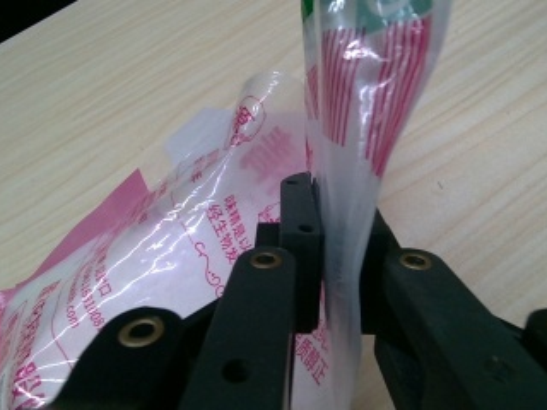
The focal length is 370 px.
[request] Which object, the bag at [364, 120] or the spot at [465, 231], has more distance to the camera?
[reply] spot at [465, 231]
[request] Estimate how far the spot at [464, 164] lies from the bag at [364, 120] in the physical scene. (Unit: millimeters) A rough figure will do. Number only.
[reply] 94
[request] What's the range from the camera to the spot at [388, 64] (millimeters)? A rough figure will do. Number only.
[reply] 71
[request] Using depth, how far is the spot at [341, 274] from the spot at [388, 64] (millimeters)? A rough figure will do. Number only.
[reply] 45
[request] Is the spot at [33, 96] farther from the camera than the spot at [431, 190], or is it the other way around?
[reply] spot at [33, 96]
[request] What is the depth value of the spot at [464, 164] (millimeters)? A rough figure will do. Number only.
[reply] 146
